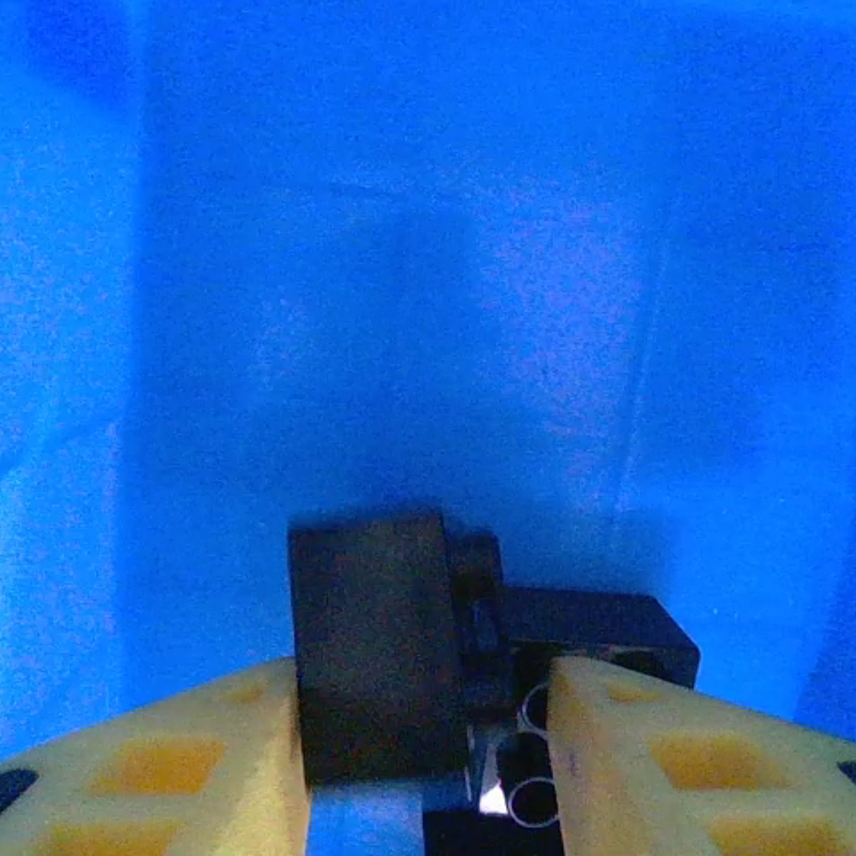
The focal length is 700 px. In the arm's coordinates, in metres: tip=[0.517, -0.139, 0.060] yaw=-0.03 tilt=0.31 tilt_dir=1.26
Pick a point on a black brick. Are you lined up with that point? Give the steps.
Black brick: at (375, 651)
Going straight down, the gripper lands at: (432, 695)
Offset right in the picture ≈ -0.007 m
Offset up in the picture ≈ 0.012 m
Picture right, in the arm's axes = (cos(yaw), sin(yaw)) = (cos(-0.03), sin(-0.03)) = (1.000, -0.030)
Picture up, in the arm's axes = (-sin(yaw), cos(yaw)) = (0.030, 1.000)
Move = offset right × picture right + offset up × picture up = -0.007 × (1.000, -0.030) + 0.012 × (0.030, 1.000) = (-0.007, 0.012) m
New position = tip + move = (0.517, -0.139) + (-0.007, 0.012) = (0.510, -0.127) m
Length of the move = √((-0.007)² + 0.012²) = 0.014 m
Lined up (within 0.02 m)? 0.014 < 0.02, so yes
